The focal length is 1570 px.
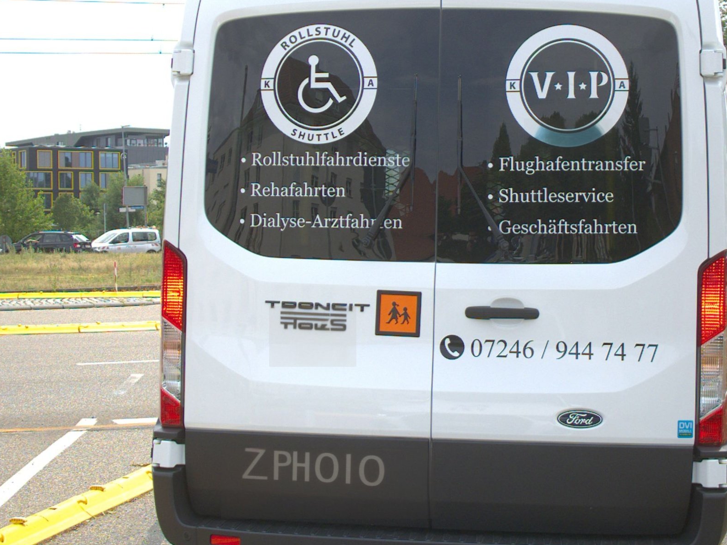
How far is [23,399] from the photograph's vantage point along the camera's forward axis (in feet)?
43.3

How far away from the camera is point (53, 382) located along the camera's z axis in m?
14.5

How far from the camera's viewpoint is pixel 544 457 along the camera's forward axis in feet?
16.4

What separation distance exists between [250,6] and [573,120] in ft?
3.76

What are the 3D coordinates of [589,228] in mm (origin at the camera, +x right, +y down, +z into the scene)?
(719, -139, 5013)

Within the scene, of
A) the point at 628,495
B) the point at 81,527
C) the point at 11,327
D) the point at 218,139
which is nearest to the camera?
the point at 628,495

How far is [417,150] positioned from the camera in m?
5.13

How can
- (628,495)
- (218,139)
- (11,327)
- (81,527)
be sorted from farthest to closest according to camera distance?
(11,327)
(81,527)
(218,139)
(628,495)

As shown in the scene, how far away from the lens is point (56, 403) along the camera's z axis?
12.8 m

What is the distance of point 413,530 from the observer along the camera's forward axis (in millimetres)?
5037

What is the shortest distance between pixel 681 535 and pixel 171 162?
6.75 feet

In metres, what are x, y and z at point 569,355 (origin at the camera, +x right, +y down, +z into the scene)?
(0.65, 0.26, 5.01)

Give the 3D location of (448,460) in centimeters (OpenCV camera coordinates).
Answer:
(27, 60, 502)

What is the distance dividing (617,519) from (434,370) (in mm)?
752

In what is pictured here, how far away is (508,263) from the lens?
495 cm

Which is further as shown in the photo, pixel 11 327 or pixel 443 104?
pixel 11 327

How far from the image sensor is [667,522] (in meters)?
5.00

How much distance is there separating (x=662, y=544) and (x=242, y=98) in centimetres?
199

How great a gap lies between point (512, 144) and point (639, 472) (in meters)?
1.11

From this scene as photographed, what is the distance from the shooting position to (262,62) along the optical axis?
5174 millimetres

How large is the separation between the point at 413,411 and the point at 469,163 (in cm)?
81

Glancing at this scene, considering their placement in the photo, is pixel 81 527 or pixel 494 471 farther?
pixel 81 527

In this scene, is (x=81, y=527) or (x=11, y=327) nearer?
(x=81, y=527)
